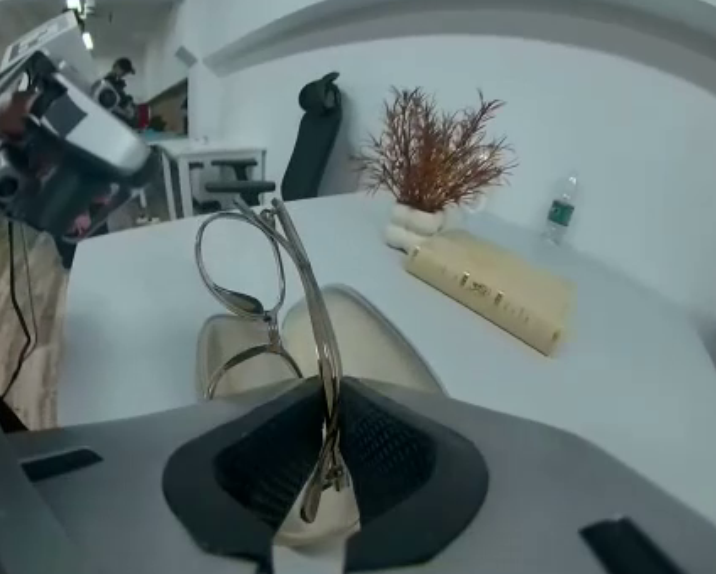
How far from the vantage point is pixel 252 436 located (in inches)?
2.64

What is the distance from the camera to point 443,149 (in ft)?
1.010

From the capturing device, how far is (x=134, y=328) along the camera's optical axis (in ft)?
0.652

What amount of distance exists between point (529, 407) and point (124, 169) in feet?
1.134

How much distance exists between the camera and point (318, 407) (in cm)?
10.2

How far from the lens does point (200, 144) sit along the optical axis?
4.481ft

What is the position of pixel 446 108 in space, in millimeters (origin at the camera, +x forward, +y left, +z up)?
(726, -314, 592)

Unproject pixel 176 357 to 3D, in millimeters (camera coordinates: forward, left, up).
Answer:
(190, 156, -65)

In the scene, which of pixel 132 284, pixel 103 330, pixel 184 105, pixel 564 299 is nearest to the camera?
pixel 103 330

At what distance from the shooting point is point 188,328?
0.218 metres

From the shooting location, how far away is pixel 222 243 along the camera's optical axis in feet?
1.184

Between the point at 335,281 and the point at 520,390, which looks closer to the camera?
the point at 520,390

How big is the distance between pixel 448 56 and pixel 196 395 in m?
1.059

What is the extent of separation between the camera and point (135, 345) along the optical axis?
0.185m

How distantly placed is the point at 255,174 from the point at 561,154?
1640 millimetres

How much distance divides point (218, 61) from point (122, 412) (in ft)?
8.380

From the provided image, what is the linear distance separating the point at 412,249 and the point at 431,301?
8.1cm

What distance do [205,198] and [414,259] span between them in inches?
55.71

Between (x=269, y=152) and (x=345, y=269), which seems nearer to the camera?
(x=345, y=269)

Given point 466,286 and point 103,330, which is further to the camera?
point 466,286

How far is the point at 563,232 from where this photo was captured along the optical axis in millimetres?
623

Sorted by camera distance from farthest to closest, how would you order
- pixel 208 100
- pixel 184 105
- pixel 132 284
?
1. pixel 184 105
2. pixel 208 100
3. pixel 132 284

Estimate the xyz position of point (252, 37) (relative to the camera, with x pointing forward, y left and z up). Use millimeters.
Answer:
(1045, 617, 1509)
